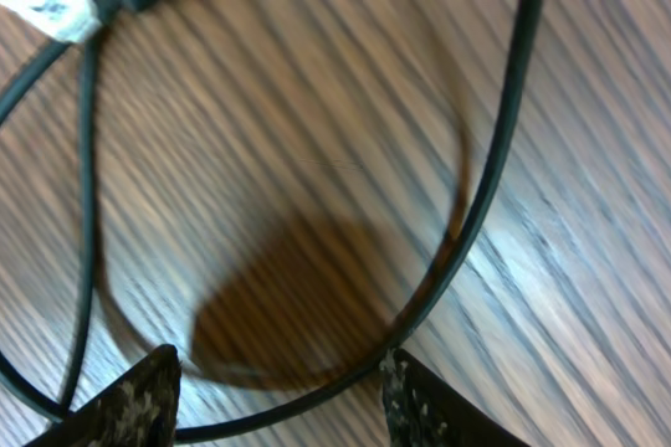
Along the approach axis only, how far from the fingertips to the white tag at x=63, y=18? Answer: Approx. 3.1 centimeters.
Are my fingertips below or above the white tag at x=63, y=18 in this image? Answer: Below.
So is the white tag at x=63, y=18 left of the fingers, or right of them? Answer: Left.
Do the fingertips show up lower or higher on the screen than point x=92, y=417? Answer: Higher.
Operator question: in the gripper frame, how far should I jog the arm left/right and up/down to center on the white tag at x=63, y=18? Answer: 4.9 centimeters to the left, 7.4 centimeters up.
